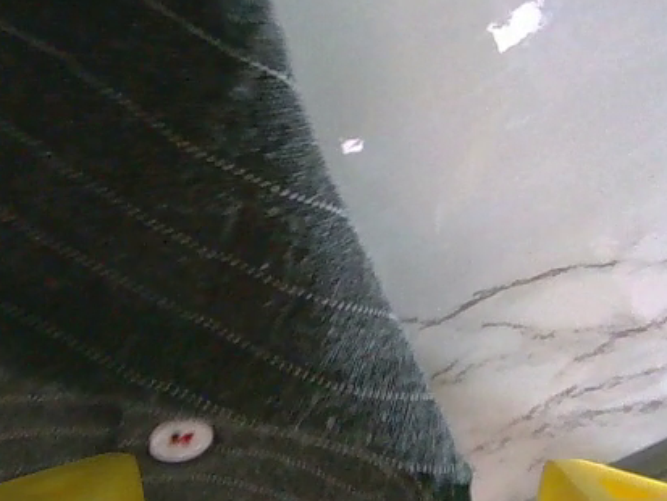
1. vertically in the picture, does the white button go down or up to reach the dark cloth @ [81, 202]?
up
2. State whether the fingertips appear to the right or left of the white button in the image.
right
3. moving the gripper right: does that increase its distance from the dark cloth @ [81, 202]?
Yes
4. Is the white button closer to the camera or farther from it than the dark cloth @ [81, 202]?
farther
